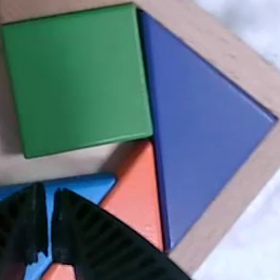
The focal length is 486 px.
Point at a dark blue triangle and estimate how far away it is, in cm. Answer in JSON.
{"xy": [198, 125], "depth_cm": 12.9}
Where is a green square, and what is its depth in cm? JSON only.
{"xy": [77, 77], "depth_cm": 12.4}
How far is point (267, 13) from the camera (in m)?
0.14
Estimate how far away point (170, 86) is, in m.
0.13
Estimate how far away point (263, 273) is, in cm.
14.8
